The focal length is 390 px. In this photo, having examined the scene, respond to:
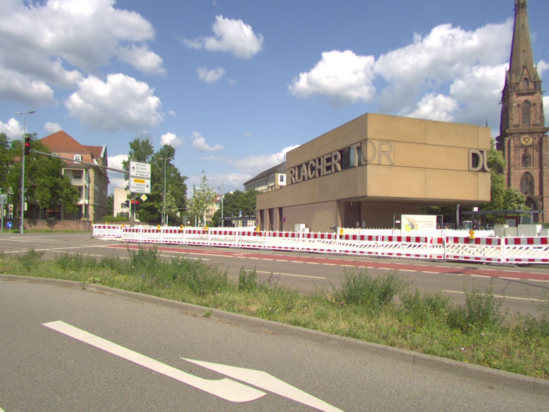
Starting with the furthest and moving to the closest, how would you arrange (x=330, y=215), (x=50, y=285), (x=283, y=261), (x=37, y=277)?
(x=330, y=215), (x=283, y=261), (x=37, y=277), (x=50, y=285)

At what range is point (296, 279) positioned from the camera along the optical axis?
34.6ft

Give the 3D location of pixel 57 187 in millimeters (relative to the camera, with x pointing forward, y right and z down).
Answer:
(76465, -43458, -3527)

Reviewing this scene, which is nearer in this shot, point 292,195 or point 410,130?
point 410,130

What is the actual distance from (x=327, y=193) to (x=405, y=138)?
616cm

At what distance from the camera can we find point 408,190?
2290cm

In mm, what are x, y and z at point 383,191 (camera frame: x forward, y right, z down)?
(22425, 6264, -792)

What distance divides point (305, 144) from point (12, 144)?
234ft

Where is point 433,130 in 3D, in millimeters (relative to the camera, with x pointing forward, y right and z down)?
(23751, 9600, -4430)

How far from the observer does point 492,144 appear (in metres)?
25.2

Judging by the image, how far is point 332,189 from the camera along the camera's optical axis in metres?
25.9

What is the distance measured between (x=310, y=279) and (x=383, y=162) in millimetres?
13802

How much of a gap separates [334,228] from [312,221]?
401 centimetres

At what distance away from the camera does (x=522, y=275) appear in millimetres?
11394

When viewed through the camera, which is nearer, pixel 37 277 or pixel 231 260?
pixel 37 277

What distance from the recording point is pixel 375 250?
21.5m

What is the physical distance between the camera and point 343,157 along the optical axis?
26.6 meters

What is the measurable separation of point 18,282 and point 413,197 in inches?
799

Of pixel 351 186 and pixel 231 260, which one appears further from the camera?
pixel 351 186

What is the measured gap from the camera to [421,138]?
23459 millimetres

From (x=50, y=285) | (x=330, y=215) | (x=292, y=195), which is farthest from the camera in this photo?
(x=292, y=195)

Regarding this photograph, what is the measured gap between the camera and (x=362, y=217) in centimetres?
2592

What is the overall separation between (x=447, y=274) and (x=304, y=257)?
630 centimetres
